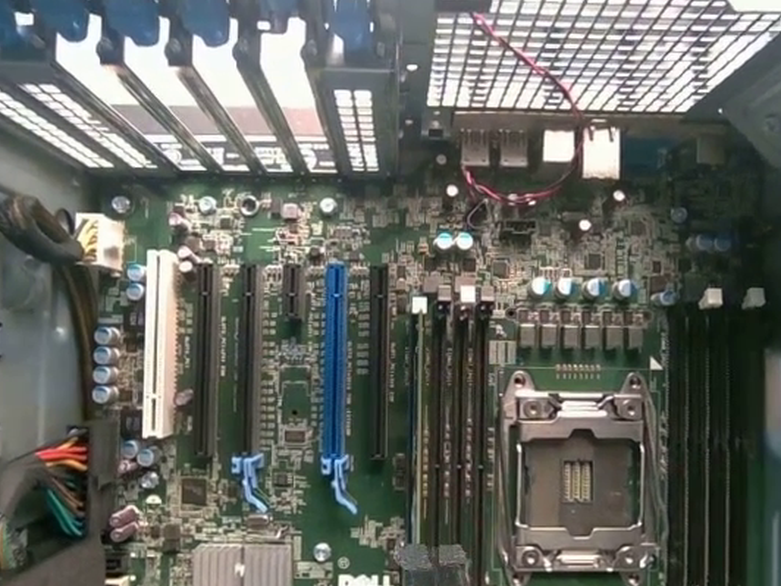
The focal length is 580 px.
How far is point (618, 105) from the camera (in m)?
0.240
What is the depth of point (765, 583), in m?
0.274
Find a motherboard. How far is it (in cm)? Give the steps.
Location: (367, 370)
Opposite edges: (121, 423), (759, 417)
Size in pixels = sqrt((759 - 121)^2 + (423 - 417)^2) = 638 px
Actual size: about 30.7 cm
Depth = focal length * actual size / size in pixels = 580 * 30.7 / 638 = 27.9 cm
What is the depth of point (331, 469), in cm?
26.5
